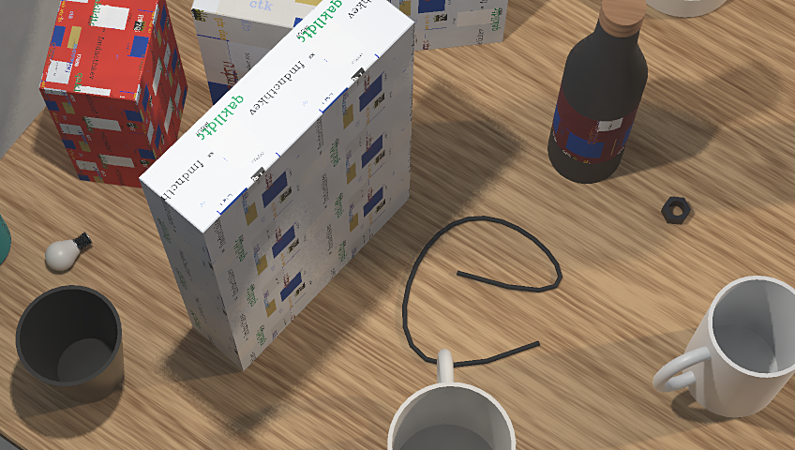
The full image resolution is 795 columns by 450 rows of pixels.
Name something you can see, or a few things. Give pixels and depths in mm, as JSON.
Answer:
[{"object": "box", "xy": [288, 173], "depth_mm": 994}, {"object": "nut", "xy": [679, 203], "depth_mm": 1254}]

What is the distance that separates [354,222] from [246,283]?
138 millimetres

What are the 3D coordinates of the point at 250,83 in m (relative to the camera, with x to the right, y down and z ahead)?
(-0.090, -0.087, 0.979)

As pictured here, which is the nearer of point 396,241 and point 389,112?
point 389,112

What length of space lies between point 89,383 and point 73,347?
9.0 centimetres

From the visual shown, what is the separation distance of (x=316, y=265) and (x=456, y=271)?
12.3cm

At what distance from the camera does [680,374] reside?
1208 millimetres

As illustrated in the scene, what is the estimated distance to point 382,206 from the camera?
1.213 m

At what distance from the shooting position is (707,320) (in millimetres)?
1116

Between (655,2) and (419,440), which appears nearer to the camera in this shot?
(419,440)

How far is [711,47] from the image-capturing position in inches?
51.71

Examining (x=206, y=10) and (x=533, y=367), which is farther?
(x=533, y=367)

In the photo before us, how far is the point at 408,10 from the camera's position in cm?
124.7

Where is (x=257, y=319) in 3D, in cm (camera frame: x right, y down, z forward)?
(-10.1, 6.8, 114.6)

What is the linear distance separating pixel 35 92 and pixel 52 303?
80.3 centimetres

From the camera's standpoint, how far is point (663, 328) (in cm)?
122.2

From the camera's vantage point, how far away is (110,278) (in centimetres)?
123.5

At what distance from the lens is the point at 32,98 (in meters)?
1.905
